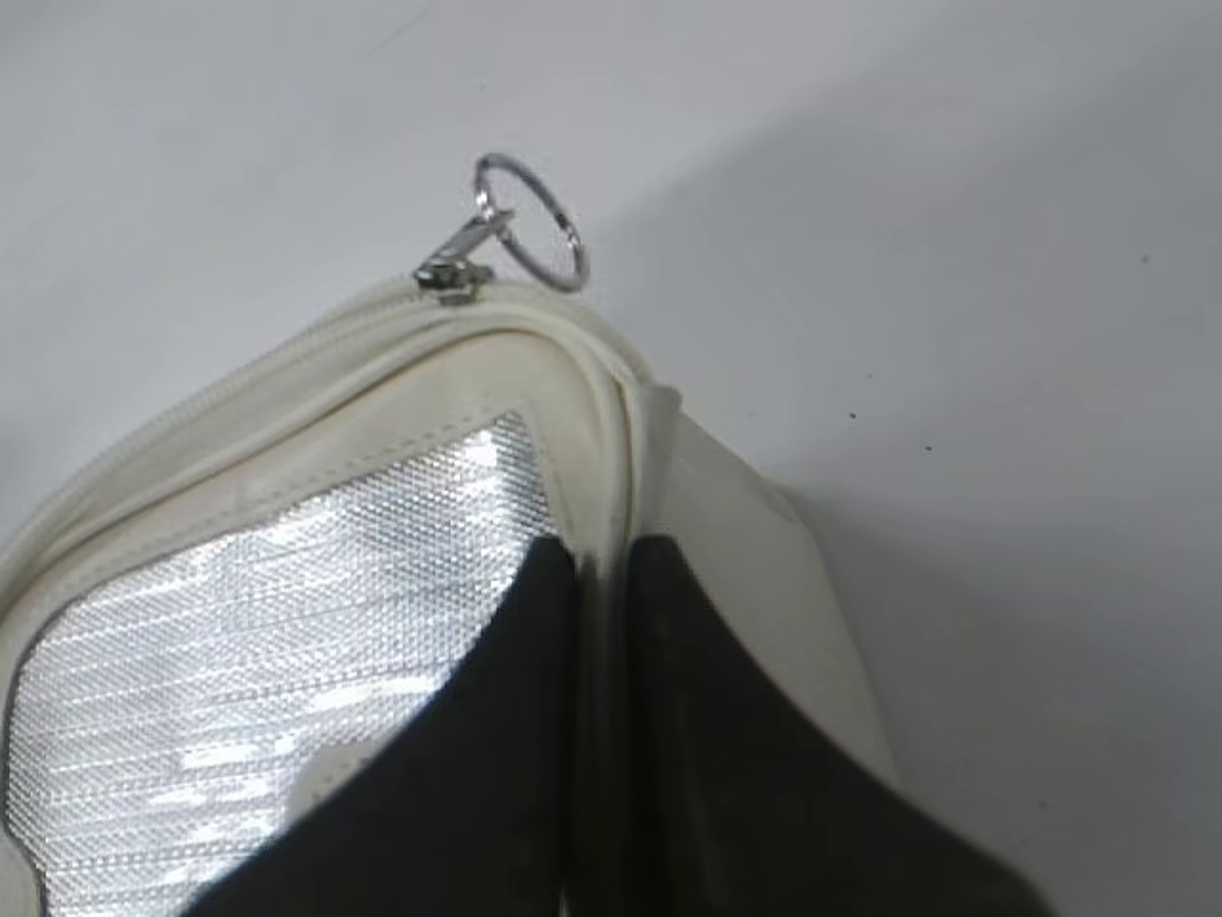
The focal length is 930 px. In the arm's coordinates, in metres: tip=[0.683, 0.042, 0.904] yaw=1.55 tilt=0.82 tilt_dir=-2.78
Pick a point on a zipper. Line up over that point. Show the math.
Zipper: at (501, 230)
Where the gripper would land: (778, 670)
Error right in the picture ≈ -0.081 m
Error up in the picture ≈ 0.140 m
Picture right, in the arm's axes = (cos(yaw), sin(yaw)) = (cos(1.55), sin(1.55)) = (0.021, 1.000)
Picture up, in the arm's axes = (-sin(yaw), cos(yaw)) = (-1.000, 0.021)
Move = error right · picture right + error up · picture up = -0.081 · (0.021, 1.000) + 0.140 · (-1.000, 0.021) = (-0.142, -0.078) m
Goal = tip + move = (0.683, 0.042) + (-0.142, -0.078) = (0.541, -0.036) m
Distance to move = √((-0.142)² + (-0.078)²) = 0.162 m
Lined up already (within 0.02 m)? 0.162 ≥ 0.02, so no
